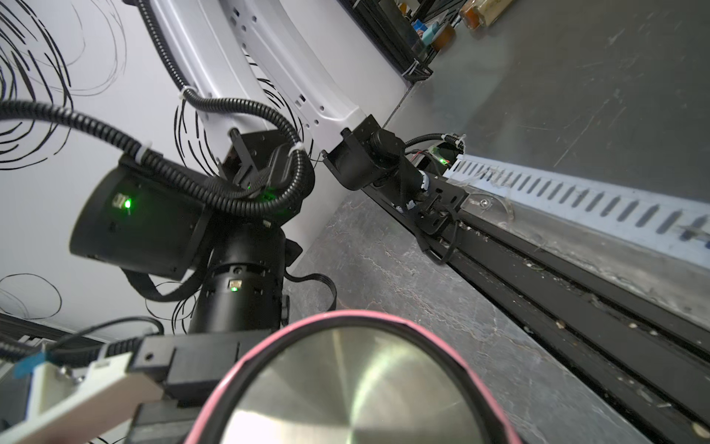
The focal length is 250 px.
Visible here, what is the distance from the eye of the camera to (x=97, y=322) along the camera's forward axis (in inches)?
25.05

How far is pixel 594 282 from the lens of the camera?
0.186 metres

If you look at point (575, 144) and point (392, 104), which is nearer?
point (575, 144)

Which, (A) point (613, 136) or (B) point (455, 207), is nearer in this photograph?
(A) point (613, 136)

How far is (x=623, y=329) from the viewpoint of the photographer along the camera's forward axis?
0.538 feet

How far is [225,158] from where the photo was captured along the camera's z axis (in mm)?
229

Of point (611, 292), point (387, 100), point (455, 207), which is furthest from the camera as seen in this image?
point (387, 100)

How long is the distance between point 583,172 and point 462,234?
122 millimetres

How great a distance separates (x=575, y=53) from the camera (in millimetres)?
300

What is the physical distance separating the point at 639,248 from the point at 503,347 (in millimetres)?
117

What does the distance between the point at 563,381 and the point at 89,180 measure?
82.2 centimetres

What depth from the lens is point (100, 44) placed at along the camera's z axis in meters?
0.467

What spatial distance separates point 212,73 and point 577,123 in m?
0.359

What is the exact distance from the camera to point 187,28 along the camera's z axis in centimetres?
21.7

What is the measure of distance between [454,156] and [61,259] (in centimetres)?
86.5

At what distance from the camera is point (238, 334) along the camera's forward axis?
0.394 ft

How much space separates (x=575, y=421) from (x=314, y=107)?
344 mm

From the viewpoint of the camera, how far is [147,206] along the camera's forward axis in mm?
145

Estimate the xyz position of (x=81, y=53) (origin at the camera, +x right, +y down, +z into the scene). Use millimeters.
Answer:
(-509, -301, 464)

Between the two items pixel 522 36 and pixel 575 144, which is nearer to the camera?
pixel 575 144

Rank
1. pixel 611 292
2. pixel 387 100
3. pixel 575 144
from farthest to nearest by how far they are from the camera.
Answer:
1. pixel 387 100
2. pixel 575 144
3. pixel 611 292

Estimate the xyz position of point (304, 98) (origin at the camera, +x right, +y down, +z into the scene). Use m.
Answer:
(-0.058, -0.141, 0.297)

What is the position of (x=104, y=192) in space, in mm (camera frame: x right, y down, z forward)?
(-135, -16, 134)
